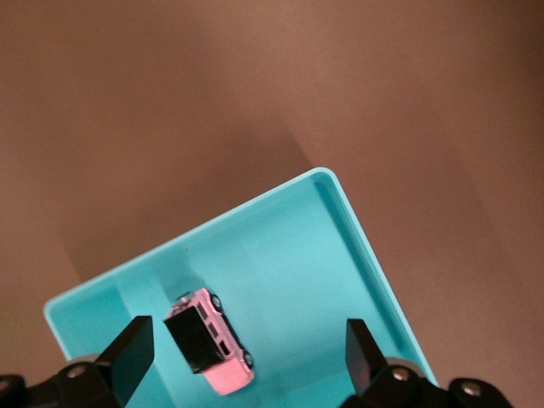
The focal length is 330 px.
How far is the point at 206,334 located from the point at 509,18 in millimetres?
466

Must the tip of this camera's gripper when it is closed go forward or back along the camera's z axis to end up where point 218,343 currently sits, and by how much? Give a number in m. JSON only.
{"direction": "forward", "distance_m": 0.198}

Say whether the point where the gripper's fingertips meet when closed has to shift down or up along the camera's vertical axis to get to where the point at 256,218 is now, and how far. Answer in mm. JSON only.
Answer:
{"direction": "up", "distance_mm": 45}

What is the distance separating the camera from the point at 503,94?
34.9 centimetres

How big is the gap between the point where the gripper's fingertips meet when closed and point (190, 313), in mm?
216

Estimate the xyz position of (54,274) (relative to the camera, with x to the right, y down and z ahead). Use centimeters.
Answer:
(-29.4, 9.2, 43.7)

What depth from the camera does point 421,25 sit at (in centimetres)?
35.5

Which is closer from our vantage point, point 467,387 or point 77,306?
point 467,387

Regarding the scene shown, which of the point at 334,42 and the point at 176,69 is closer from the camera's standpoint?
the point at 334,42

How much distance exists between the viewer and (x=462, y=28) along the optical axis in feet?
1.147

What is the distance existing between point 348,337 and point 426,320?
0.931 ft

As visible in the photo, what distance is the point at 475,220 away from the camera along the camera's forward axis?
0.362 metres

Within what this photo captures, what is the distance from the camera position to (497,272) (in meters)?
0.362

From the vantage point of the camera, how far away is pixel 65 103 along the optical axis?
41.8 cm

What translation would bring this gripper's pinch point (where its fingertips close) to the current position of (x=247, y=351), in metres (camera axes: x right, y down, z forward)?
(-0.022, 0.121, 0.241)

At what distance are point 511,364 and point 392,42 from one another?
38.4cm

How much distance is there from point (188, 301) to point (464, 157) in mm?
348

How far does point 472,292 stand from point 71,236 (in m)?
0.497

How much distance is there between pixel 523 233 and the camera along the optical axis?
1.168 feet

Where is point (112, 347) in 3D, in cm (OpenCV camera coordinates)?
(-6.0, 5.3, 12.1)

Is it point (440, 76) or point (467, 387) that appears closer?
point (467, 387)

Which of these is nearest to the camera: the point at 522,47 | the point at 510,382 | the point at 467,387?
the point at 467,387

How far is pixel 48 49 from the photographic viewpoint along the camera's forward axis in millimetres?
415

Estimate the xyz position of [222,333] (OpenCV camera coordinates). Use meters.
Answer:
(-0.059, 0.147, 0.376)

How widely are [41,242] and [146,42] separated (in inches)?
11.66

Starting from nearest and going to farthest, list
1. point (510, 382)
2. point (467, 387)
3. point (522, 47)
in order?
point (467, 387)
point (522, 47)
point (510, 382)

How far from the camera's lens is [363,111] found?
370 mm
